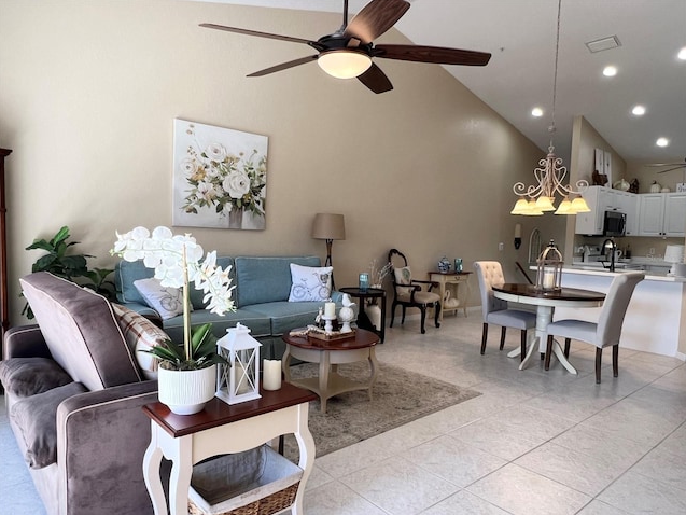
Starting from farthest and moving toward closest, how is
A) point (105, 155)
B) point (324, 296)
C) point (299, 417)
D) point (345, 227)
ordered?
1. point (345, 227)
2. point (324, 296)
3. point (105, 155)
4. point (299, 417)

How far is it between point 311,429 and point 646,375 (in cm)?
336

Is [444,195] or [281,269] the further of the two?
[444,195]

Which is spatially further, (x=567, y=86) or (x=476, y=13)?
(x=567, y=86)

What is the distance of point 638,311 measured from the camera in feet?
17.1

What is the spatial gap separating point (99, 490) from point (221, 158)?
3.44 metres

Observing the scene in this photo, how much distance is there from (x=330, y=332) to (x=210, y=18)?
10.6ft

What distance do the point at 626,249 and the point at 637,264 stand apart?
744 millimetres

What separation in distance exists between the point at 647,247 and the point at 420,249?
471cm

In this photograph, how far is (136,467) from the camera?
1647 mm

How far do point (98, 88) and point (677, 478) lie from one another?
15.9 ft

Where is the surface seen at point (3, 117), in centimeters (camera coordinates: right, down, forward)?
(-259, -107, 340)

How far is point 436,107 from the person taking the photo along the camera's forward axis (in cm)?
649

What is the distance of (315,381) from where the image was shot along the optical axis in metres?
3.38

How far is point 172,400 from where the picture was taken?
1.50 m

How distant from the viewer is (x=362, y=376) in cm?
386

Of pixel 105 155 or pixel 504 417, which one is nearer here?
pixel 504 417

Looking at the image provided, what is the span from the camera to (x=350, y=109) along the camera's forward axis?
5.53 m

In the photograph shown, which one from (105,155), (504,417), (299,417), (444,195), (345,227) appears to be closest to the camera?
(299,417)

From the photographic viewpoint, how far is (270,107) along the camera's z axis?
15.9 ft

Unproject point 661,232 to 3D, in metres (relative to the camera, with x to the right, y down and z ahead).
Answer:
(5.41, -0.43, 7.55)

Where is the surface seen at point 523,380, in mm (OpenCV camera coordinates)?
(1598, 1089, 3928)

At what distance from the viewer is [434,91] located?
643 cm
